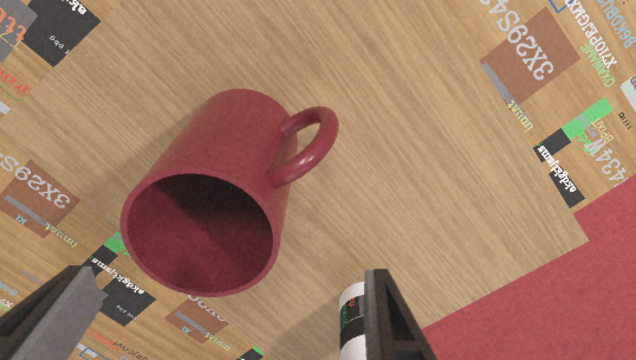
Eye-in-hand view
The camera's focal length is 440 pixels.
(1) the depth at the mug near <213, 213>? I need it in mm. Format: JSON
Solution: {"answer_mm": 277}
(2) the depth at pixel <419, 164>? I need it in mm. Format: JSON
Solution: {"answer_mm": 306}
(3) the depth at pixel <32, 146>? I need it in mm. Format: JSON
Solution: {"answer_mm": 311}
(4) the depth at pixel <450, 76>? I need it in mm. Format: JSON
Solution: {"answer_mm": 276}
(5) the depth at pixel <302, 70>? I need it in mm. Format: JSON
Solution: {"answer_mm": 278}
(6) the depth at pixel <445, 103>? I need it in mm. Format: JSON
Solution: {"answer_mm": 285}
